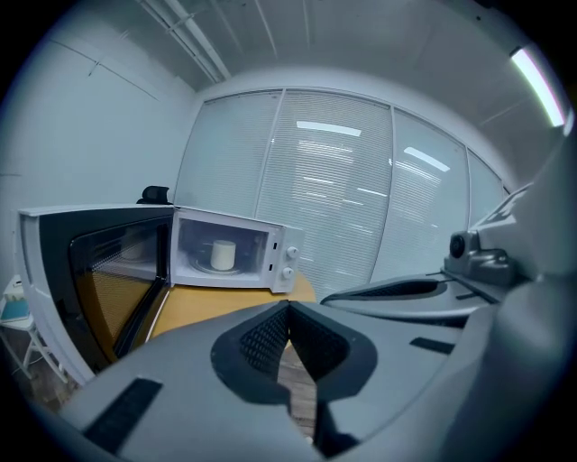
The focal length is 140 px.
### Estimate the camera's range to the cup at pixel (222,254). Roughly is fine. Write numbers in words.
forty-five centimetres

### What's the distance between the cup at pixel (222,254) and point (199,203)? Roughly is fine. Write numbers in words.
one hundred twenty-three centimetres

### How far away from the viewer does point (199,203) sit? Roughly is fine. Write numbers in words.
one hundred thirty-four centimetres

